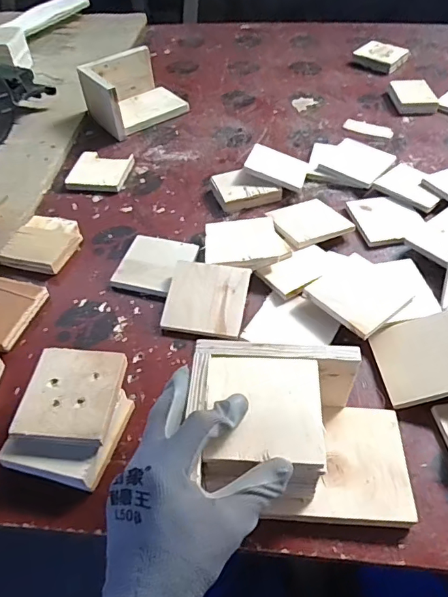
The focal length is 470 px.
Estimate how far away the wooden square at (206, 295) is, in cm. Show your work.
Edges: (167, 293), (245, 305)
Real size: about 9.3 cm
Size in the image = sqrt((245 - 167)^2 + (305 - 293)^2) = 79 px
Depth = focal length * real size / size in the image = 470 * 9.3 / 79 = 55.3 cm
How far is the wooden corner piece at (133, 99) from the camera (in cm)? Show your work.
Edges: (77, 67), (189, 110)
Real size: about 22.0 cm
Size in the image = sqrt((189 - 77)^2 + (110 - 67)^2) = 120 px
Depth = focal length * real size / size in the image = 470 * 22.0 / 120 = 86.2 cm
